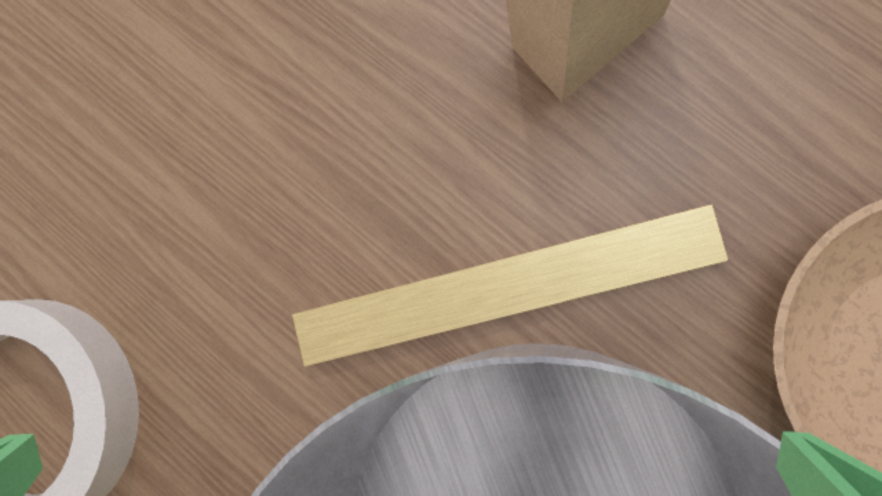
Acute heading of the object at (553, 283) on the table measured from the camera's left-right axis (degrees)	14 degrees
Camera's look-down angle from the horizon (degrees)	81 degrees
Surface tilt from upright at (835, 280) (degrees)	53 degrees
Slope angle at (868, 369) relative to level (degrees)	0 degrees
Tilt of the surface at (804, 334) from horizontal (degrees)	40 degrees
